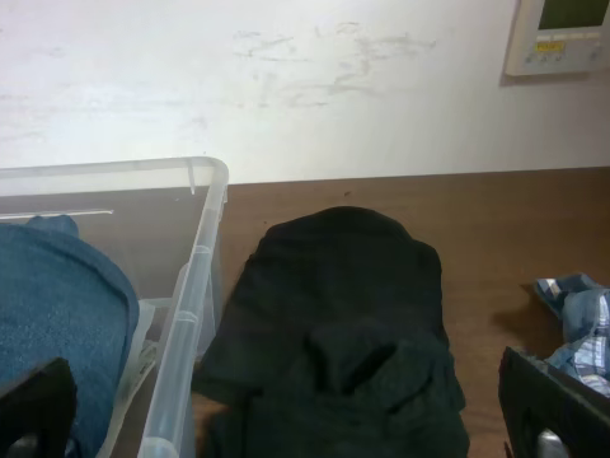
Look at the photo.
Estimate the camera's range to the spot at pixel 347,223. Reply in plain English.
The depth is 426 millimeters.

How much distance separates the camera from the spot at pixel 305,435? Reply in plain English.
That's 224 millimeters.

Measured from the camera, is the spot at pixel 94,178 farther than the spot at pixel 409,384?
Yes

Distance, the spot at pixel 409,384 to the spot at pixel 94,178? Reply in plain English.
Around 306 millimeters, point to point.

is the spot at pixel 478,248 nearer to camera compared to the spot at pixel 205,409
No

